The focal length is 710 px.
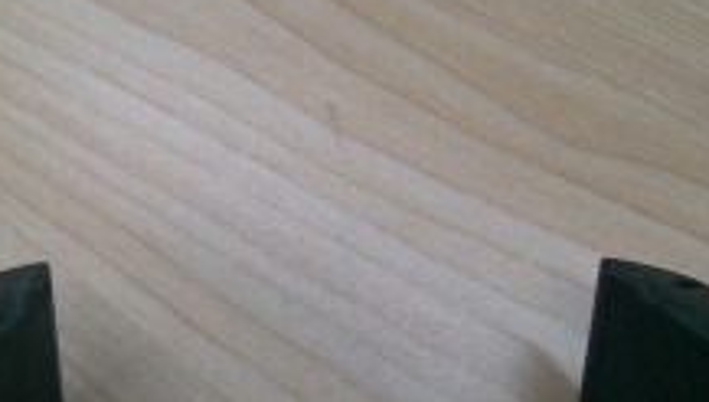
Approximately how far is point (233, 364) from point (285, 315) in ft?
0.037

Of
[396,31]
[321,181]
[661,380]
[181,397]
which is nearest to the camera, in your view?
[661,380]

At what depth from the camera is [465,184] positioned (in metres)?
0.126

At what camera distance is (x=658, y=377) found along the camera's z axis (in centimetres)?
7.8

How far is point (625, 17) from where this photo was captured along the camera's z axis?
0.505 ft

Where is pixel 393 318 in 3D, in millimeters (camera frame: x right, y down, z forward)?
(6, 18, 111)

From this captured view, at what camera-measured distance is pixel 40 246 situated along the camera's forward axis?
11.0 centimetres

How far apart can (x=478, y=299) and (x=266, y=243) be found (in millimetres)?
35

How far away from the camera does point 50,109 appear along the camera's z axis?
12.6 centimetres

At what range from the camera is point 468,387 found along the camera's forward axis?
0.106 meters

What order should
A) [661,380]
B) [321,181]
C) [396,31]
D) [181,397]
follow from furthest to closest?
[396,31] > [321,181] > [181,397] > [661,380]

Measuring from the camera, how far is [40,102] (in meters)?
0.126

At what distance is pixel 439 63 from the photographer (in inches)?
5.57

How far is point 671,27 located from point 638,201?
0.045 metres

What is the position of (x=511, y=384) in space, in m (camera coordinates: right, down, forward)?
(0.023, 0.027, 0.107)

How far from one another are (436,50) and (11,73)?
0.081 meters

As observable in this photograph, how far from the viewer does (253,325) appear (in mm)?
107

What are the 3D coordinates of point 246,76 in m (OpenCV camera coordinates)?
(-0.021, -0.023, 0.135)

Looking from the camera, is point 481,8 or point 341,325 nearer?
point 341,325

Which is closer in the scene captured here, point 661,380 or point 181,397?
point 661,380

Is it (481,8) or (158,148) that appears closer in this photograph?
(158,148)
